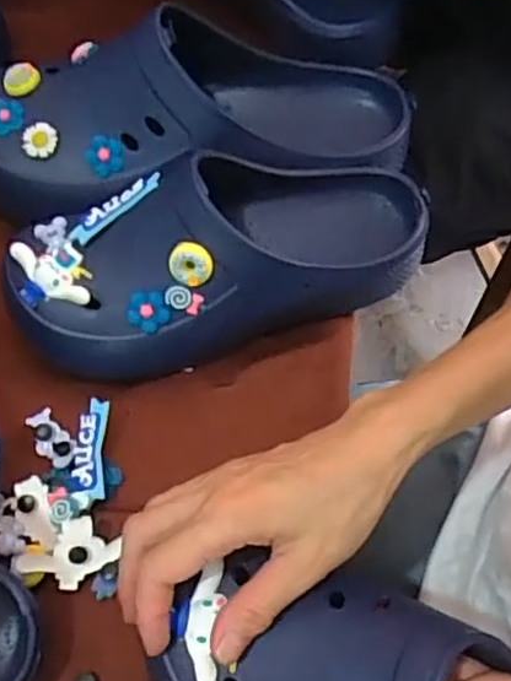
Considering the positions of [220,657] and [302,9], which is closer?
[220,657]

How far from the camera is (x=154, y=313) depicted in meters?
0.437

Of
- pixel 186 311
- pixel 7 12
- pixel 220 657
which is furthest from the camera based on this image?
pixel 7 12

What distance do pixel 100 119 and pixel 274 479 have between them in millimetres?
287

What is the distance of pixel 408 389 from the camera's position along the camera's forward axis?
349 millimetres

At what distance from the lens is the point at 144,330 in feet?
1.446

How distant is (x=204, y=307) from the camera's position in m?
0.435

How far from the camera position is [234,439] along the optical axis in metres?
0.452

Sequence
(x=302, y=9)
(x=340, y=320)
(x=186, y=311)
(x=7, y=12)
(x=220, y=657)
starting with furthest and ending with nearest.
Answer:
(x=7, y=12) → (x=302, y=9) → (x=340, y=320) → (x=186, y=311) → (x=220, y=657)

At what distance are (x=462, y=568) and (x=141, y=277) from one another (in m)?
0.281

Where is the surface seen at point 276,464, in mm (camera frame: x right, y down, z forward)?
(10, 57, 329)

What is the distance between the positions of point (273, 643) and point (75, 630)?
13.1 cm

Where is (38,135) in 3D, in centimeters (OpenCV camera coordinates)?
(-14.2, -13.3, 50.0)

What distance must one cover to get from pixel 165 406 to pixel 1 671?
175mm

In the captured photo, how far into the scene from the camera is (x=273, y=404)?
456 millimetres

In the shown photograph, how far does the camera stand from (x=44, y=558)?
0.406 m

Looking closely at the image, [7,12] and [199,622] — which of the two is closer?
[199,622]

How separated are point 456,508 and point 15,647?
0.290m

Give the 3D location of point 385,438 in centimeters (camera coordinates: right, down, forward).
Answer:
(5.9, 4.5, 32.7)

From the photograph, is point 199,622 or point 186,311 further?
point 186,311

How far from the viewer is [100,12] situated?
66.5 centimetres

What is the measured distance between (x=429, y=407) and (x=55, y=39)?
534 millimetres

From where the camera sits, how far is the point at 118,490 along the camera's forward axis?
442 mm
